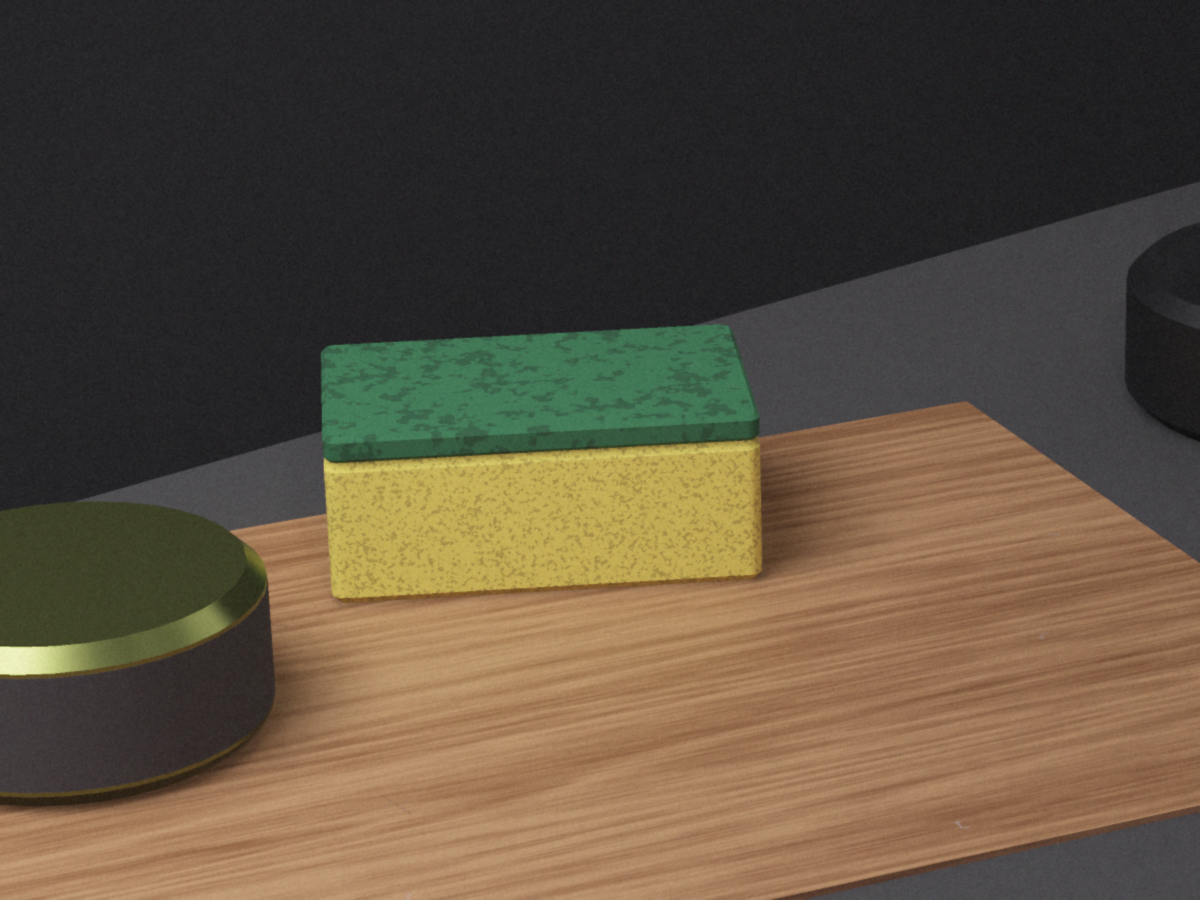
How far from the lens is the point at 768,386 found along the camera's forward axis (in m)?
0.987

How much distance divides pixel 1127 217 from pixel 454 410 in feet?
1.035

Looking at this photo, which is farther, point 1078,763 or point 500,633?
point 500,633

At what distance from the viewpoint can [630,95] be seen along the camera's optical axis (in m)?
1.395

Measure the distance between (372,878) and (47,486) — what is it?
0.574m

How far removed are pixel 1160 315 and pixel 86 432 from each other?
473 millimetres

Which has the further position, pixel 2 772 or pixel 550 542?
pixel 550 542

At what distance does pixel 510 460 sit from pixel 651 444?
0.032m

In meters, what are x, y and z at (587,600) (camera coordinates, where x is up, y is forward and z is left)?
(-0.034, 0.859, 0.003)

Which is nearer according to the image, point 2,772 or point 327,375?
point 2,772

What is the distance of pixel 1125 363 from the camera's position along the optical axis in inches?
38.15

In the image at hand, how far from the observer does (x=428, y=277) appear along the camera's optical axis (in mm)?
1362

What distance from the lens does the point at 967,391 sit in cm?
97.9

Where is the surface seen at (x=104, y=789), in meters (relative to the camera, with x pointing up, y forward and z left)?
(-0.068, 0.767, 0.099)

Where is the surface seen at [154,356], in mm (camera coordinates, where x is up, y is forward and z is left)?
(32, 1301, 151)

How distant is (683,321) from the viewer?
1.441 m

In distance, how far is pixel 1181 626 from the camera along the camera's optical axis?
83.5cm

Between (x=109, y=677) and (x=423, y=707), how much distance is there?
3.09 inches

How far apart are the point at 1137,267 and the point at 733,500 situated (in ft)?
0.523

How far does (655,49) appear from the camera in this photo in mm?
1396

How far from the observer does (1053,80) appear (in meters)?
1.524
